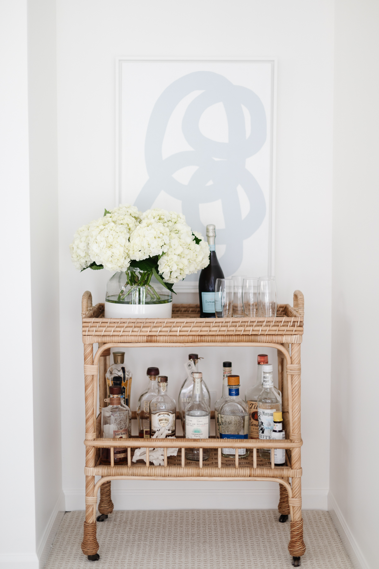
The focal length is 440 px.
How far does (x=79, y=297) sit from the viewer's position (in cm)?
182

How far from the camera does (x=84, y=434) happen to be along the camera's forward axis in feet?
6.04

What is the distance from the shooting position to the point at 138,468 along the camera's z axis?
1.45 metres

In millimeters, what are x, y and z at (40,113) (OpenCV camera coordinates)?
(-530, -608, 1568)

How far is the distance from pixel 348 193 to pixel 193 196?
60 centimetres

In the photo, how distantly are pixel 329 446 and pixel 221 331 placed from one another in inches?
32.6

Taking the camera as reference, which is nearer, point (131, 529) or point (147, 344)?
point (147, 344)

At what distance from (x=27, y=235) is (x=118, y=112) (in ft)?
2.19

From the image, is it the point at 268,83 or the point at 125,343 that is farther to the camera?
the point at 268,83

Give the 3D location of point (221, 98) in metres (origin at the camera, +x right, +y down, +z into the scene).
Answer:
(0.13, -0.75, 1.78)

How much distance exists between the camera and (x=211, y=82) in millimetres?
1774

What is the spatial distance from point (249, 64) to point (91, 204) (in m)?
0.85

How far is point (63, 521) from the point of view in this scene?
1.77m

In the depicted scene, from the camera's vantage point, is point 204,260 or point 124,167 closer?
point 204,260

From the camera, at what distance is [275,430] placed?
1.49m

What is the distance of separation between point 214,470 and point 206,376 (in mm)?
452

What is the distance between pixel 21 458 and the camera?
1462mm

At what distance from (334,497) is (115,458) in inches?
35.9

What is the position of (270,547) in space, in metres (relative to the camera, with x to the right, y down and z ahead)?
(0.29, 0.95, 1.60)

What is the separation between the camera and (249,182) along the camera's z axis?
1.79 metres

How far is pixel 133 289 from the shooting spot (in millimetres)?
1497
